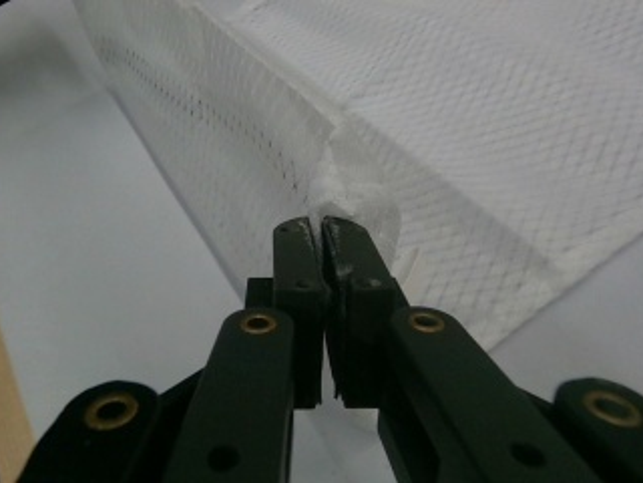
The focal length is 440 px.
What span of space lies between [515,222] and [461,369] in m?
0.146

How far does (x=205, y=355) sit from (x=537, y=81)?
0.213 metres

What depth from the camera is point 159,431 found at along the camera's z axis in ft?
0.183

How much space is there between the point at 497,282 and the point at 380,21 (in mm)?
190

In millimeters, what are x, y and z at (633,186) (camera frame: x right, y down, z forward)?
(131, -23, 192)

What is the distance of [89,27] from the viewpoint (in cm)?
29.4

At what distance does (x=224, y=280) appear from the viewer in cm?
20.3

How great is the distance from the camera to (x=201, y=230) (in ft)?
0.722

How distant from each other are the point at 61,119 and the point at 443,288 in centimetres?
28.1

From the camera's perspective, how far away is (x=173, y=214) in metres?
0.230

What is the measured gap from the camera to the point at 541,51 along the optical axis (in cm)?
24.2

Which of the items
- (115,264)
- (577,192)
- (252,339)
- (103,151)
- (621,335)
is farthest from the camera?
(103,151)

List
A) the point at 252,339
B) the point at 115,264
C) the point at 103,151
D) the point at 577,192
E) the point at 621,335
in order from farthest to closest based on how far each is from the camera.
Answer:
the point at 103,151
the point at 115,264
the point at 577,192
the point at 621,335
the point at 252,339

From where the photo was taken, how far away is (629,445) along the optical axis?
0.177ft

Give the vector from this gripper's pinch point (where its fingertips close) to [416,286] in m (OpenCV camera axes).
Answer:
(0.038, 0.012, 0.072)

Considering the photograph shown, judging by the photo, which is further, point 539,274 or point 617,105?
point 617,105

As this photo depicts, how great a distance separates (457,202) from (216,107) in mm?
121

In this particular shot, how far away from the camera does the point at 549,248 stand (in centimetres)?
18.4

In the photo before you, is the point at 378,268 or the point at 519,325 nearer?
the point at 378,268

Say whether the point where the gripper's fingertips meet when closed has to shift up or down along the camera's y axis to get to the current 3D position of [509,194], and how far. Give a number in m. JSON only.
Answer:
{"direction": "up", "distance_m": 0.027}

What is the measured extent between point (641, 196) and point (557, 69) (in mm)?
84

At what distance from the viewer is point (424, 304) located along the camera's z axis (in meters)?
0.180

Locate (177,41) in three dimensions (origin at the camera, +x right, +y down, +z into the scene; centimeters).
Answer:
(-7.5, -10.5, 22.2)

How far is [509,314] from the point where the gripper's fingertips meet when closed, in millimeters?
95

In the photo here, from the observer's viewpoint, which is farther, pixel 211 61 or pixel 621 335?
pixel 211 61

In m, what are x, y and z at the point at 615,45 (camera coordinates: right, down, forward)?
(0.151, -0.101, 0.235)

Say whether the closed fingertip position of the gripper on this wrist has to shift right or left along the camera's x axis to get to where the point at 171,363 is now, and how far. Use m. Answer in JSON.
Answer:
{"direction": "left", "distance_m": 0.066}
